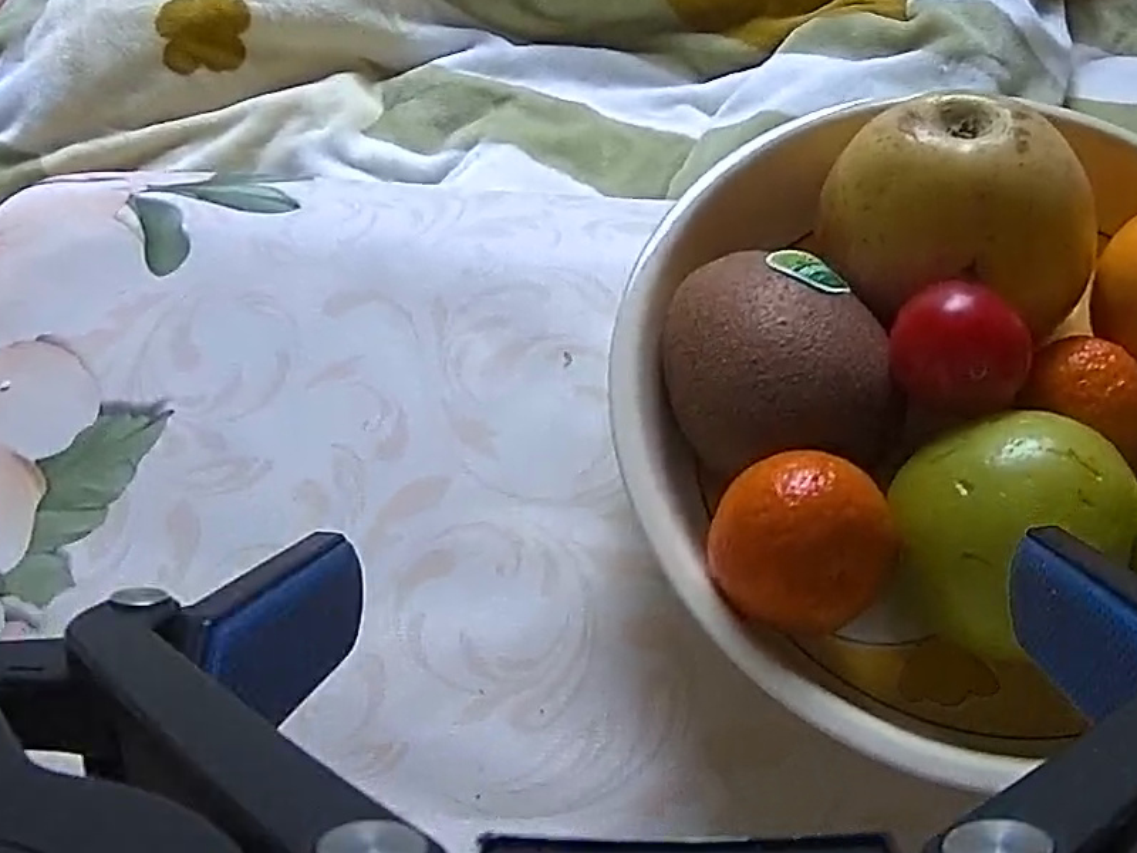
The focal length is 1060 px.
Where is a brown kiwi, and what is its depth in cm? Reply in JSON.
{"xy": [773, 358], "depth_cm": 23.1}
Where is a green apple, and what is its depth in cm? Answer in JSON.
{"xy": [964, 499], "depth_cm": 20.2}
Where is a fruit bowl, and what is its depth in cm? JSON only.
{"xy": [751, 204], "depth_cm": 28.0}
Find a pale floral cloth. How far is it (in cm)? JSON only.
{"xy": [158, 377], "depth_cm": 27.3}
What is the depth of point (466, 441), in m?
0.265
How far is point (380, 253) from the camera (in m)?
0.305
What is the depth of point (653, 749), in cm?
21.7
